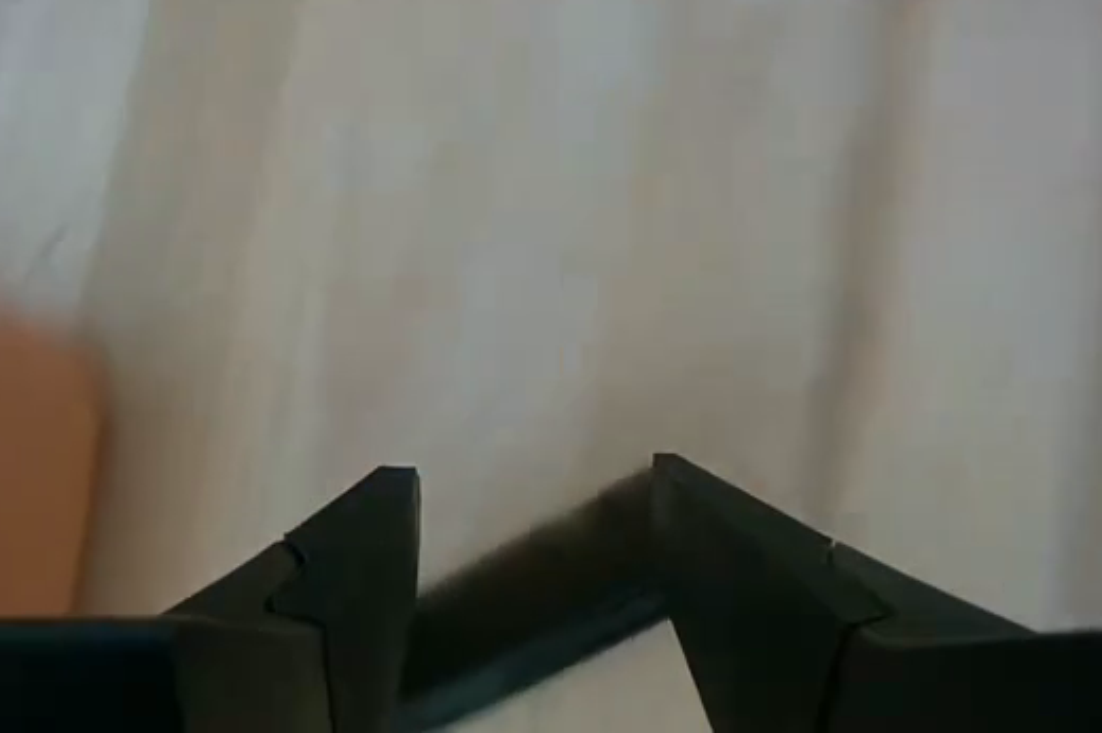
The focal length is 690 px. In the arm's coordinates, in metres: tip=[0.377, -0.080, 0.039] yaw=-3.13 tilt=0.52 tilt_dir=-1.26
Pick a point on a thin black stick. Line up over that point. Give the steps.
Thin black stick: pixel (526, 594)
Where the gripper would land: (548, 473)
Gap right in the image ≈ -0.006 m
Gap up in the image ≈ -0.027 m
Image right, in the arm's axes = (cos(yaw), sin(yaw)) = (cos(-3.13), sin(-3.13)) = (-1.000, -0.012)
Image up, in the arm's axes = (-sin(yaw), cos(yaw)) = (0.012, -1.000)
Move = gap right × image right + gap up × image up = -0.006 × (-1.000, -0.012) + (-0.027) × (0.012, -1.000) = (0.006, 0.027) m
Target = tip + move = (0.377, -0.080) + (0.006, 0.027) = (0.383, -0.053) m
Length of the move = √(0.006² + 0.027²) = 0.028 m
Lined up before the move (within 0.02 m)? 0.028 ≥ 0.02, so no
